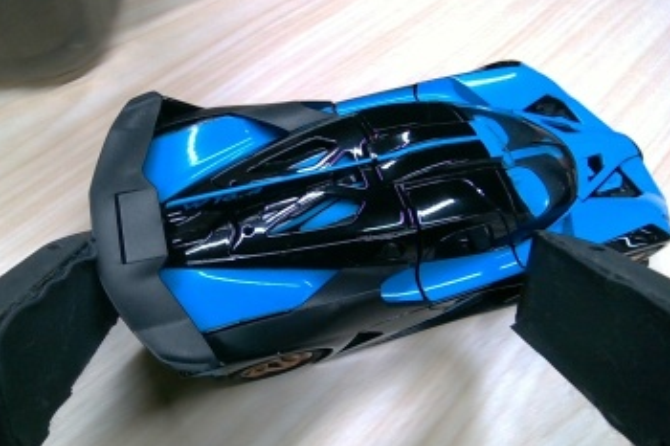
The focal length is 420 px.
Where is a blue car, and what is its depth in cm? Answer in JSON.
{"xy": [314, 226], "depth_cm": 8.0}
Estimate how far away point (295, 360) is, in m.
0.089
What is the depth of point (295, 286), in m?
0.077
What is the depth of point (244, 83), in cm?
15.8
